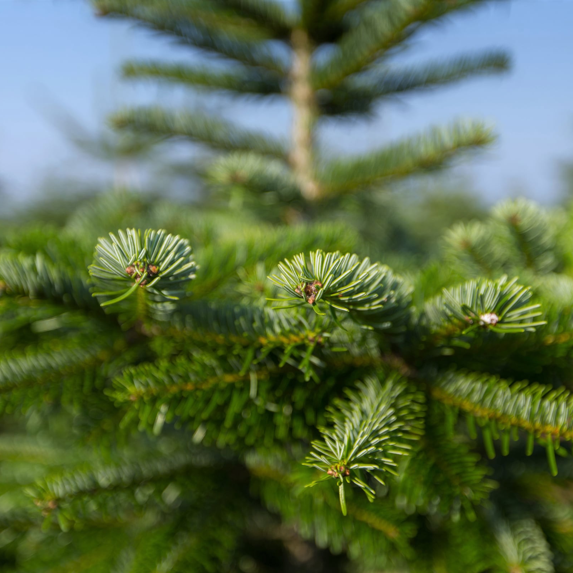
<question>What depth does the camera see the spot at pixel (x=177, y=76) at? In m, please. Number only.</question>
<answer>0.668</answer>
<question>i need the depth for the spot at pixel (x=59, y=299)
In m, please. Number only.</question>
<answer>0.357</answer>
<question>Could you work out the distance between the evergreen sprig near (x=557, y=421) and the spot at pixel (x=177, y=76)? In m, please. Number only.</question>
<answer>0.545</answer>
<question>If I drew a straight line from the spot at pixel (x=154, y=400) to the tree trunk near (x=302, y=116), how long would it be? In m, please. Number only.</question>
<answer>0.457</answer>
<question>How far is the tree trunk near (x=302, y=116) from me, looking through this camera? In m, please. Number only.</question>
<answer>0.693</answer>
